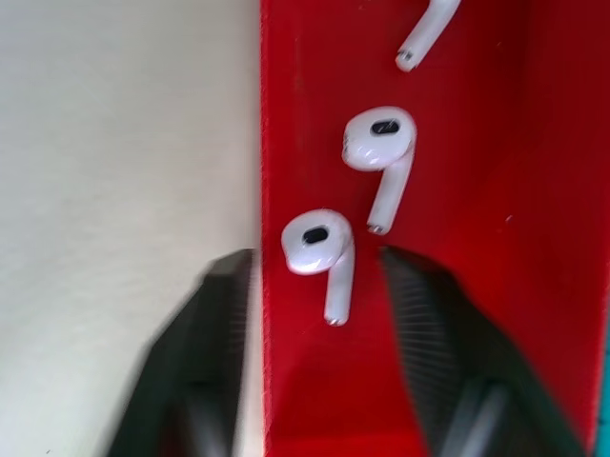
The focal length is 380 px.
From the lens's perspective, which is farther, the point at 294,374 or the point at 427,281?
the point at 294,374

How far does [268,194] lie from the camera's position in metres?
0.104

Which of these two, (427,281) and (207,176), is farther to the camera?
(207,176)

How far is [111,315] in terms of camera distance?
10.8cm

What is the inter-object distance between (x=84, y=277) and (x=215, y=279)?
0.051 metres

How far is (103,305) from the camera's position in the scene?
0.353 feet

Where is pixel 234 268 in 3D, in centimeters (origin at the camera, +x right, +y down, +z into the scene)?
(-1.4, 0.9, 8.3)

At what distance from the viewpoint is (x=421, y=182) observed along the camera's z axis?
10.5 centimetres

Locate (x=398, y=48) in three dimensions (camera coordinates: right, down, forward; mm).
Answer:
(27, -49, 101)

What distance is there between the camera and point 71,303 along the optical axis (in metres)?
0.107

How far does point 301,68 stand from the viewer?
0.101 meters

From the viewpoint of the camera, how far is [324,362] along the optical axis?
0.106 meters

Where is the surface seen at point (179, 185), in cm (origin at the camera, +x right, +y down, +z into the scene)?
(-3.3, -1.2, 10.3)

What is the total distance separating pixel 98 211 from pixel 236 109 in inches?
1.87

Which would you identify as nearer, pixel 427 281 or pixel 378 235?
pixel 427 281

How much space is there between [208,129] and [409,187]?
0.057 metres

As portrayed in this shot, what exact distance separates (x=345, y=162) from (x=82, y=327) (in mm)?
89

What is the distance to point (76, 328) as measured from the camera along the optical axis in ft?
0.355

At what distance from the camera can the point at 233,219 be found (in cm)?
10.5

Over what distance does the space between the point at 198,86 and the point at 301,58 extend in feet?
0.093
